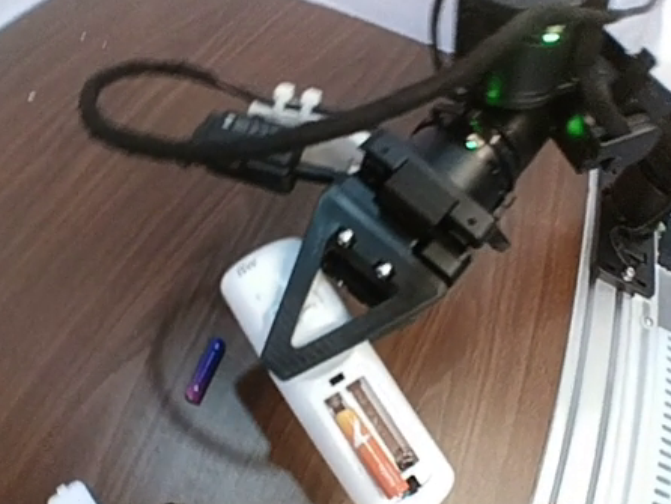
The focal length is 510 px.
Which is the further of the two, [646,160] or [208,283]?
[646,160]

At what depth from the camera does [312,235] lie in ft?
0.69

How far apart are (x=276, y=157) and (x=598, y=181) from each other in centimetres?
40.1

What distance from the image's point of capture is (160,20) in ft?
1.74

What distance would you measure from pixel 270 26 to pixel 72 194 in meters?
0.31

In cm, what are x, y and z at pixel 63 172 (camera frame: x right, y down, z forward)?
(-22.8, -6.8, 38.2)

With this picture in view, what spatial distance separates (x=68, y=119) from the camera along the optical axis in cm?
41.8

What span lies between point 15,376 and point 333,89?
1.259 feet

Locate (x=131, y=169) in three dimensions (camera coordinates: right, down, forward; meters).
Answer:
(-0.168, -0.069, 0.394)

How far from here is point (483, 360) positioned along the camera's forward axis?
344mm

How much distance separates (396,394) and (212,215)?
22.3 cm

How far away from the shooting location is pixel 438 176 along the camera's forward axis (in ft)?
0.65

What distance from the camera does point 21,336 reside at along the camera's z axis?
0.30 metres

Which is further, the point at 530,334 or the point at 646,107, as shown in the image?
the point at 530,334

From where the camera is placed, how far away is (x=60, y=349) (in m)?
0.30

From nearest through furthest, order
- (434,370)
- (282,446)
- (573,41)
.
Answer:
(573,41)
(282,446)
(434,370)

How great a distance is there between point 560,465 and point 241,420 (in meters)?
0.22

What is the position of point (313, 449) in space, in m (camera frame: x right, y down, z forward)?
(-0.014, 0.119, 0.291)

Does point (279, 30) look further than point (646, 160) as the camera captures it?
Yes

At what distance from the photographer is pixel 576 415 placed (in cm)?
32.8

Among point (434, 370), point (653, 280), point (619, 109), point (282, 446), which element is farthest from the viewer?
point (653, 280)

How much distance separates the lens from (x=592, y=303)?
15.38 inches

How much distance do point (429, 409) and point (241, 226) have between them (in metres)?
0.19
